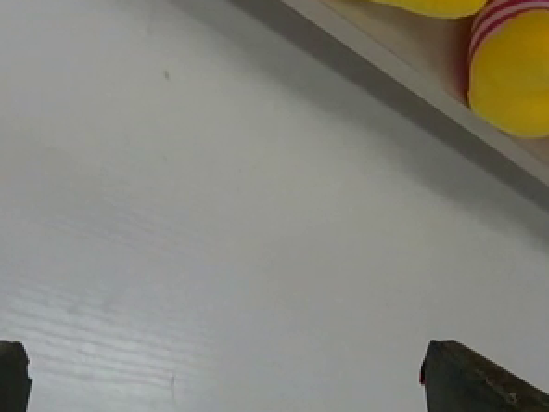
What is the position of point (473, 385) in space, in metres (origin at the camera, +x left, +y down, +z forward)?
(-0.033, 0.030, 0.119)

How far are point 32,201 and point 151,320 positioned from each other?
0.078 m

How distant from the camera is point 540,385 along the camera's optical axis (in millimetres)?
531

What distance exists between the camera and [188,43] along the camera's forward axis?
0.388 meters

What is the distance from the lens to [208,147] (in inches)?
15.13

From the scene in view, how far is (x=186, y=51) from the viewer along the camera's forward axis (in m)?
0.387

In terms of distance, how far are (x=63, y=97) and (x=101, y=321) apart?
0.344 feet

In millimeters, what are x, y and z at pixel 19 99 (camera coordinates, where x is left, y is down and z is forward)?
(113, -47, 324)

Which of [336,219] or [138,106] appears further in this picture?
[336,219]

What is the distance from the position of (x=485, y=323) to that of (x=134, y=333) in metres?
0.270

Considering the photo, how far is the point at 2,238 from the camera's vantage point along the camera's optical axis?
30.7 centimetres

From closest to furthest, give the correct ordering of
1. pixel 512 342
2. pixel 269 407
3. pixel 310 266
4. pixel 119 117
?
pixel 119 117
pixel 269 407
pixel 310 266
pixel 512 342

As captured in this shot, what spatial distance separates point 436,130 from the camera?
50.5cm

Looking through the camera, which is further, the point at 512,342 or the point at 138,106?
the point at 512,342

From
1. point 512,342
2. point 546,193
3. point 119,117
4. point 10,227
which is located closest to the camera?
point 10,227

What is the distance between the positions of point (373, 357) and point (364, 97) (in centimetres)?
16.2

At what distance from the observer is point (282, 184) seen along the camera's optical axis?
411 millimetres

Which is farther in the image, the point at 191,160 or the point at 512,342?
the point at 512,342

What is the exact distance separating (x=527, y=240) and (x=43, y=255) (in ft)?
1.233

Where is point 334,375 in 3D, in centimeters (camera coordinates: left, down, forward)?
(-3.4, 9.7, 40.9)

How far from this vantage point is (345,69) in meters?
0.460

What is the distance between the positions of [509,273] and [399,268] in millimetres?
117

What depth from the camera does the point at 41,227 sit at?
319 millimetres
